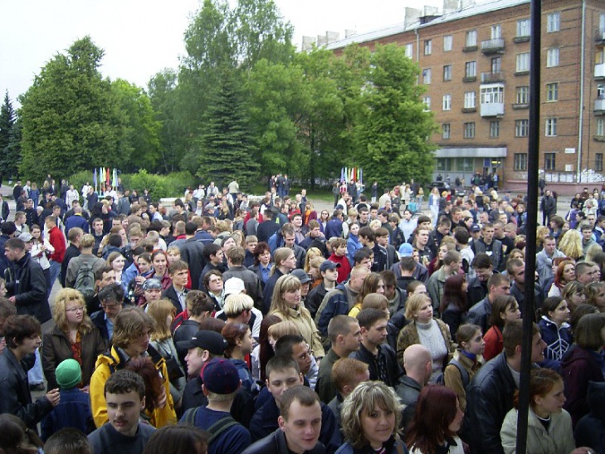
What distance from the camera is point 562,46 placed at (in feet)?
161

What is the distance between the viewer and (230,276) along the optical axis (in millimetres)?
7863

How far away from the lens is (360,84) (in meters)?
50.9

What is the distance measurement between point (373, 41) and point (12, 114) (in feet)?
144

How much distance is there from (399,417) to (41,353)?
11.3ft

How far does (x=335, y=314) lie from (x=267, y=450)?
132 inches

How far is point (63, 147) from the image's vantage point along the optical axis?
47549 millimetres

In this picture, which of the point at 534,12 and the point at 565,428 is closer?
the point at 534,12

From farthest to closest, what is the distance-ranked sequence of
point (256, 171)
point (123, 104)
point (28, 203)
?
point (123, 104), point (256, 171), point (28, 203)

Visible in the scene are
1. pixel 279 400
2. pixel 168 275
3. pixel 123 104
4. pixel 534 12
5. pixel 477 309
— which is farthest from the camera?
pixel 123 104

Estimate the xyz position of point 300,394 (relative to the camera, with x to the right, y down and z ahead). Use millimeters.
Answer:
(-15, 1024, 3613)

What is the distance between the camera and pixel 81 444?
10.8 feet

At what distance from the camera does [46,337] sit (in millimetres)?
5428

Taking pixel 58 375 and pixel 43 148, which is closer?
pixel 58 375

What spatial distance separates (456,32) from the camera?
2248 inches

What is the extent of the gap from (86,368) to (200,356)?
157cm

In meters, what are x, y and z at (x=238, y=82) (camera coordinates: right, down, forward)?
(-4.94, -11.16, 45.68)

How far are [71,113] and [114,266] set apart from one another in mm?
44849

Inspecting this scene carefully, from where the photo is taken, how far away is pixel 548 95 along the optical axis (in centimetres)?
5098

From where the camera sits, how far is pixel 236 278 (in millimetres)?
7421

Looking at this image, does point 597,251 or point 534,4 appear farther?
point 597,251

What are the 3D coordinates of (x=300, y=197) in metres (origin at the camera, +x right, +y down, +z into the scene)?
(-0.06, -1.04, 20.56)

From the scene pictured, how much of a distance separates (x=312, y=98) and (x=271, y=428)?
46286 millimetres
